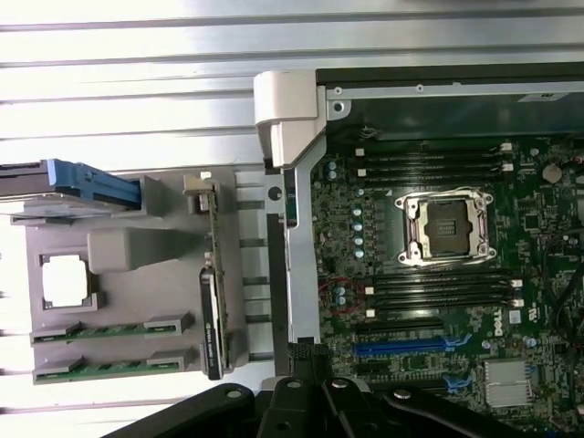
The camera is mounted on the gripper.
1. Depth estimate for the point at (49, 381), please. I need it in centimetres. Answer in JSON.
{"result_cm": 34.3}
2. Is the point at (79, 229) out past 20 centimeters from the camera? Answer in JSON.
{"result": true}
3. What is the depth value of the point at (287, 137)? I need it in centimetres. Answer in JSON.
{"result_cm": 21.5}
4. Say which is nearer to the lens: the point at (443, 335) or the point at (37, 169). Answer in JSON.
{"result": "point at (37, 169)"}
5. distance from camera to the point at (130, 91)? I need it in centimetres. Answer in JSON.
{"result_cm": 38.0}
6. For this image, determine the depth of the point at (175, 105). I need it in centimetres. Answer in JSON.
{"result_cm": 38.0}
7. How far is it from the point at (130, 91) over to the point at (443, 335)? I need it in centimetres. Answer in JSON.
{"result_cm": 41.4}
